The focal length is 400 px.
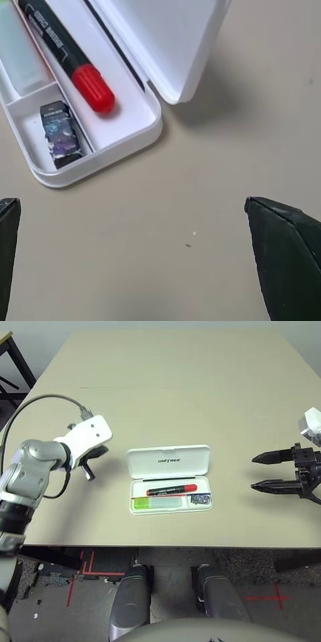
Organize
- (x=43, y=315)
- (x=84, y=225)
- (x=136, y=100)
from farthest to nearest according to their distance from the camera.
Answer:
(x=136, y=100)
(x=84, y=225)
(x=43, y=315)

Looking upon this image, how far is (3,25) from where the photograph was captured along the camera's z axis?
10.93 inches

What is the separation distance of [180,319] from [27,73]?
0.602 ft

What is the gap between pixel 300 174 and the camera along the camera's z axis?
0.752ft

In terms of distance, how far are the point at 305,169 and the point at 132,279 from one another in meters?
0.113

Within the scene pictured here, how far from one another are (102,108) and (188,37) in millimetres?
67

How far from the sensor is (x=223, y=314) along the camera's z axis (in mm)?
194

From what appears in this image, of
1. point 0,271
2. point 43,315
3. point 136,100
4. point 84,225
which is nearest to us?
point 0,271

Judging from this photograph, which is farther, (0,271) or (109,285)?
(109,285)

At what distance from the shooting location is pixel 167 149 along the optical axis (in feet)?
0.785

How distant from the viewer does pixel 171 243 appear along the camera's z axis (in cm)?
21.2

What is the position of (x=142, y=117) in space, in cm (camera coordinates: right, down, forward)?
(-1.2, -2.6, 24.3)

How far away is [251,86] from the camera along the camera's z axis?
0.260m

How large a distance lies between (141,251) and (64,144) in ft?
0.249

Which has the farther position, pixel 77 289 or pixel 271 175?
pixel 271 175

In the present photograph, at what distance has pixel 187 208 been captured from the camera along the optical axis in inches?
8.71

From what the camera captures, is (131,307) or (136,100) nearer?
(131,307)

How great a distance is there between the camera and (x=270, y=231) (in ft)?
0.354

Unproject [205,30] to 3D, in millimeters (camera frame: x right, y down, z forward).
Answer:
(20, -60, 192)

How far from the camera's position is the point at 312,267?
3.50 inches

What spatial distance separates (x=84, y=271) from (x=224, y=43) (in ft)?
0.577

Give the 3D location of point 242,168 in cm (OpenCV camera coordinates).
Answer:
(4.5, 0.5, 23.2)
